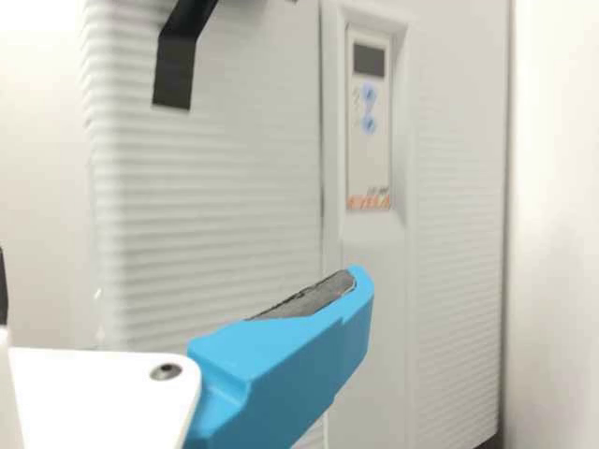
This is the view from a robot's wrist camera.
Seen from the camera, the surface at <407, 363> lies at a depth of 0.258 meters.
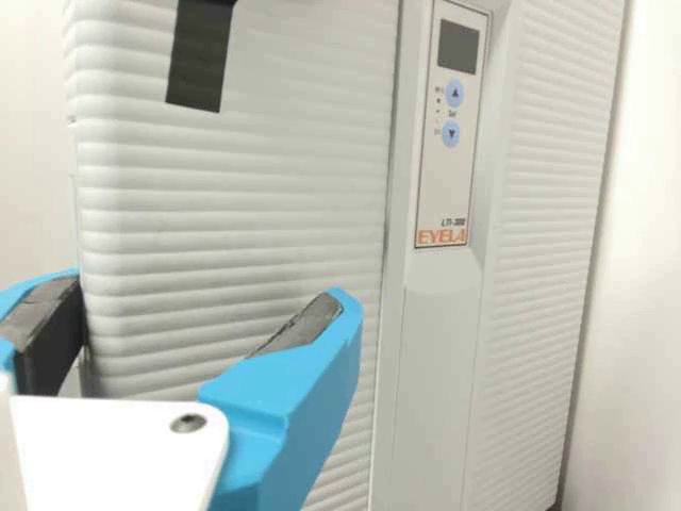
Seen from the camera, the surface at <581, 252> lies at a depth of 0.266 meters.
